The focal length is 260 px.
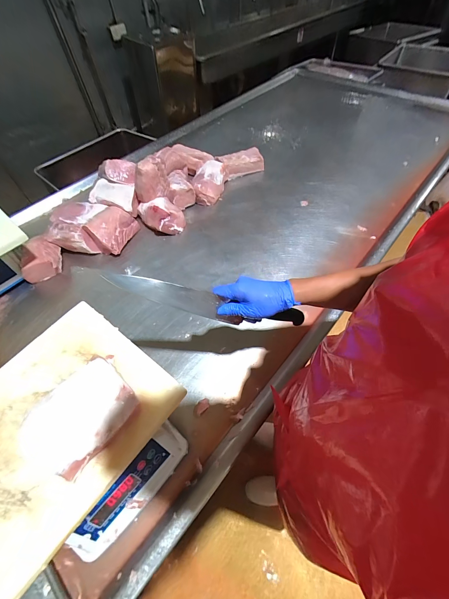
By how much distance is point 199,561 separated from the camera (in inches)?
41.98

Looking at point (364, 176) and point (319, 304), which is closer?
point (319, 304)

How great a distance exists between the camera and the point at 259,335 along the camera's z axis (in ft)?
2.22

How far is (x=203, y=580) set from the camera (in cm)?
104.9

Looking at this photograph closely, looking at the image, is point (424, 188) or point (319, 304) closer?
point (319, 304)

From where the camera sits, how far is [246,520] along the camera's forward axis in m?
1.12

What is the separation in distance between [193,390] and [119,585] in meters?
0.33

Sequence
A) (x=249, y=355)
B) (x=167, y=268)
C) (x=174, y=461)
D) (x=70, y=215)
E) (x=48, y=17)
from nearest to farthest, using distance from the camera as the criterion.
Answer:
(x=174, y=461) → (x=249, y=355) → (x=167, y=268) → (x=70, y=215) → (x=48, y=17)

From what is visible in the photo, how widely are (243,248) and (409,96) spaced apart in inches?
65.64

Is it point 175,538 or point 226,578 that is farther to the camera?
point 226,578

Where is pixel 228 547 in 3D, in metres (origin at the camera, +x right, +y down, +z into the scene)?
(0.019, 1.043, 1.082)

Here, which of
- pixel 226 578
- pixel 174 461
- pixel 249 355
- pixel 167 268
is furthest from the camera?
pixel 226 578

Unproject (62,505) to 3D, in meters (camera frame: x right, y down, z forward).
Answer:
(-0.226, 0.287, 0.359)

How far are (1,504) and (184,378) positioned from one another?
35.1 centimetres

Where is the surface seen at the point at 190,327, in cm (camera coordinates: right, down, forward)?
(-9.3, 7.5, 69.6)

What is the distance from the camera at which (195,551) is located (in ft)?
3.52

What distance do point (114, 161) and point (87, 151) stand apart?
104.5 cm

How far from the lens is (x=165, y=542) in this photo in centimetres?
44.6

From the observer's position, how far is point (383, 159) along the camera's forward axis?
1.19 metres

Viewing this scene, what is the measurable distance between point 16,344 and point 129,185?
62.6 centimetres

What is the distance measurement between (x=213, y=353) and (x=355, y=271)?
0.38 m

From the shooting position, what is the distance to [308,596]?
99.9 cm

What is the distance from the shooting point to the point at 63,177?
5.395ft
